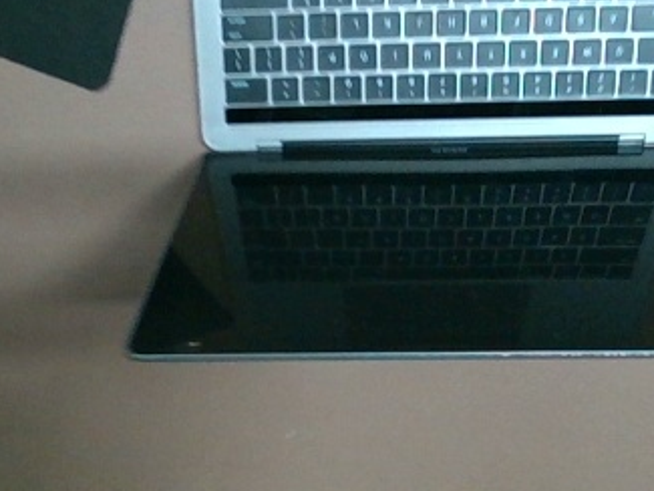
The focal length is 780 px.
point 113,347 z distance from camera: 530 mm.
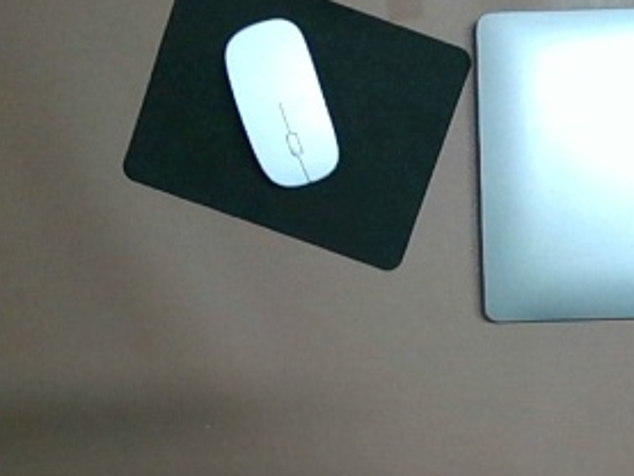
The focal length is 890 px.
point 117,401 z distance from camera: 666 mm.
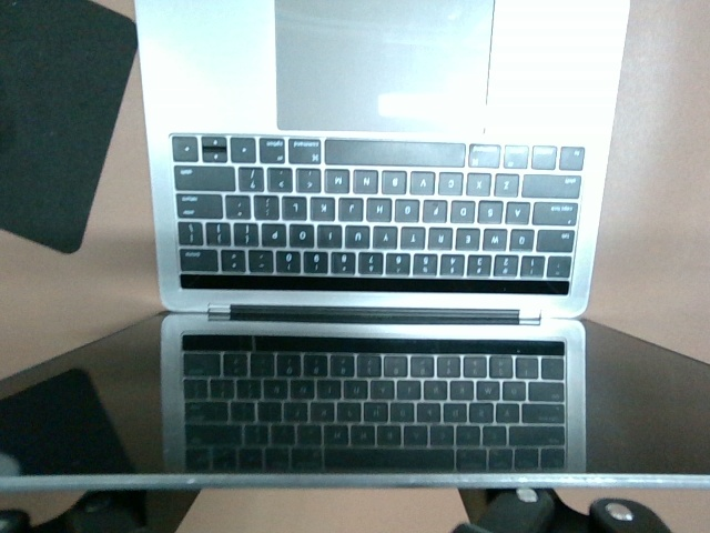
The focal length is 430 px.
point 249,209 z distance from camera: 287 mm.
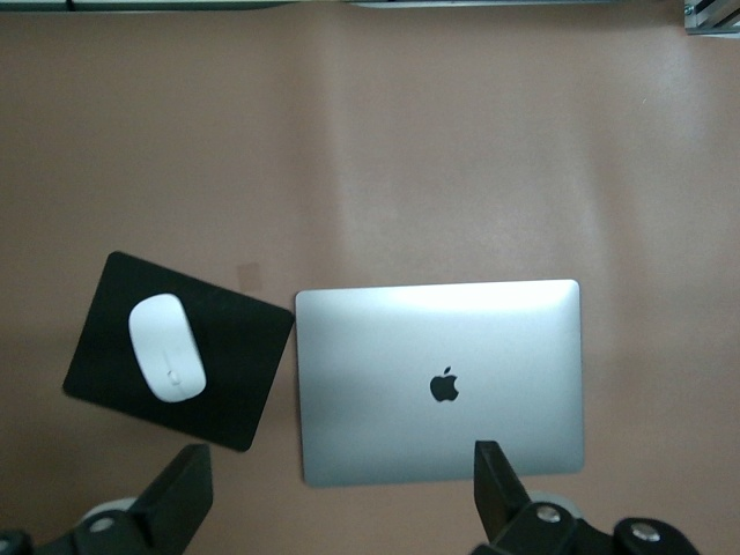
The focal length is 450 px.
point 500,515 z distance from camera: 118 mm.
